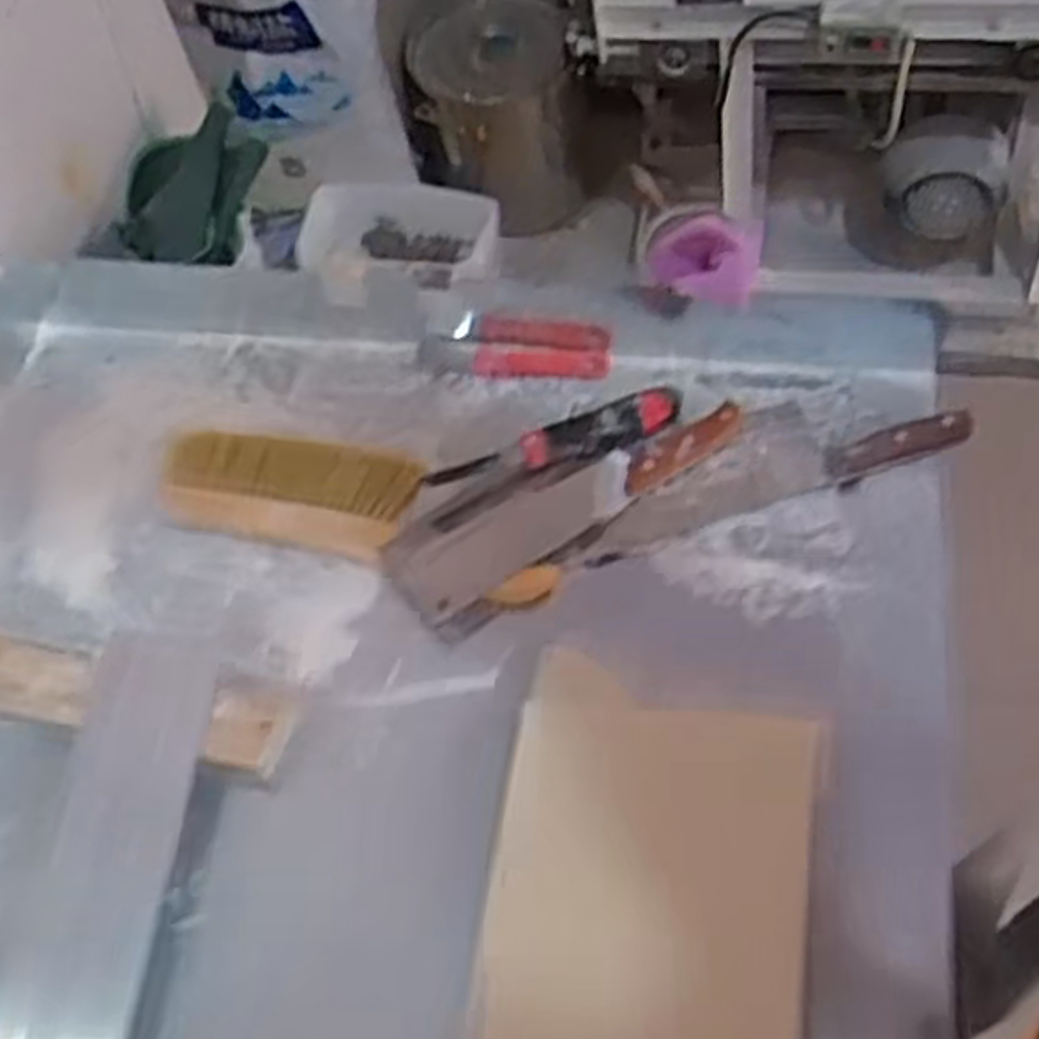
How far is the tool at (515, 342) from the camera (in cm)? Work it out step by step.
Opposite edges: (420, 343), (612, 358)
True size parallel to the image plane ≈ 16.7 cm
Size in pixels = √((612 - 420)² + (358 - 343)²) = 193 px
Focal length ≈ 1220 px
Depth = focal length × true size / size in pixels = 1220 × 16.7 / 193 = 105.6 cm
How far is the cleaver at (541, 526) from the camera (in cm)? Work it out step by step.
Opposite edges: (389, 583), (744, 420)
True size parallel to the image plane ≈ 30.6 cm
Size in pixels = √((744 - 389)² + (583 - 420)²) = 391 px
Depth = focal length × true size / size in pixels = 1220 × 30.6 / 391 = 95.5 cm
